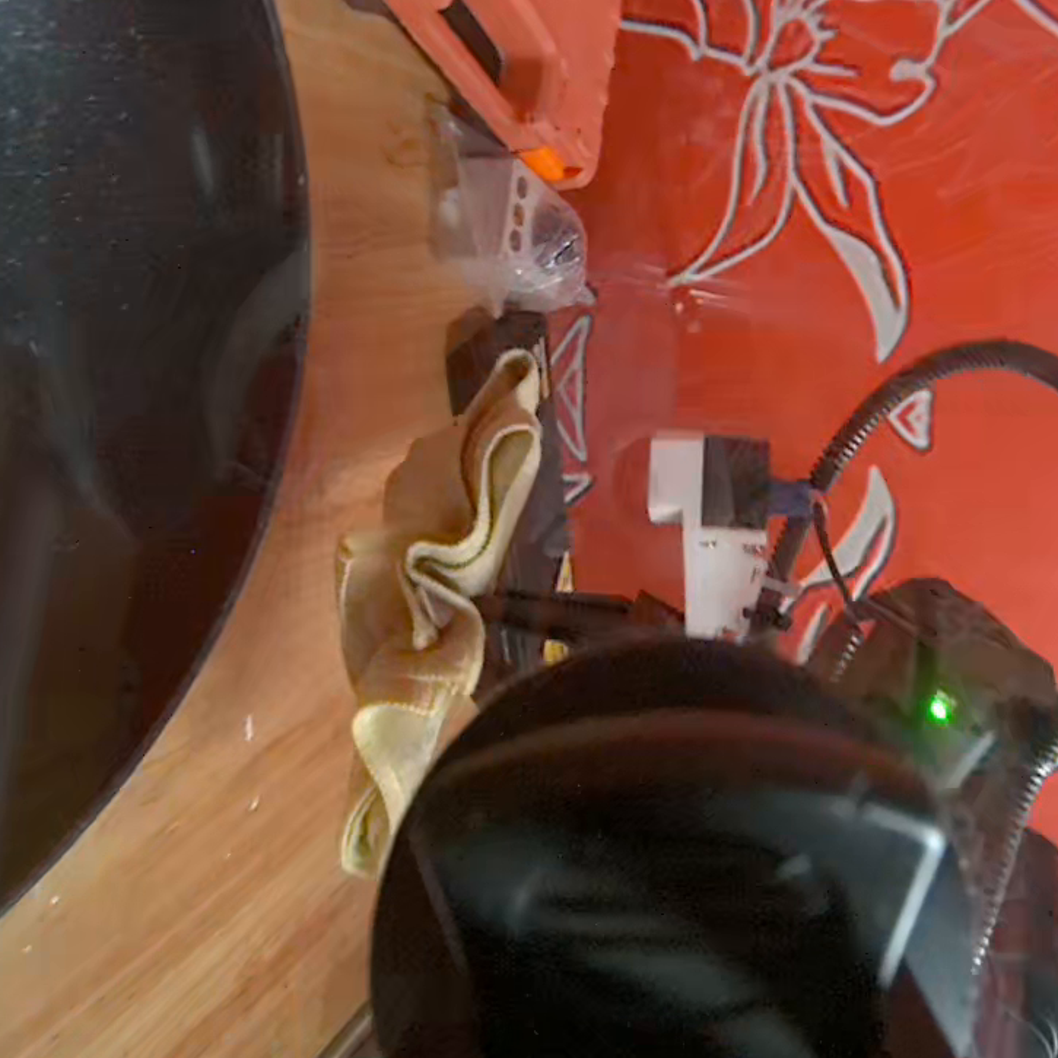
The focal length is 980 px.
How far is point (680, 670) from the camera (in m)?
0.08
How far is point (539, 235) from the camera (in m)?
0.57
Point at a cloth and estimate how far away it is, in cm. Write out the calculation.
Pixel: (418, 568)
Endpoints: (338, 583), (483, 623)
Apparent span = sqrt((483 - 338)**2 + (623 - 583)**2) = 150 px
True span ~ 5.9 cm
Depth = focal length * true span / apparent span = 980 * 5.9 / 150 = 38.5 cm
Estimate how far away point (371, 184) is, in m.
0.49
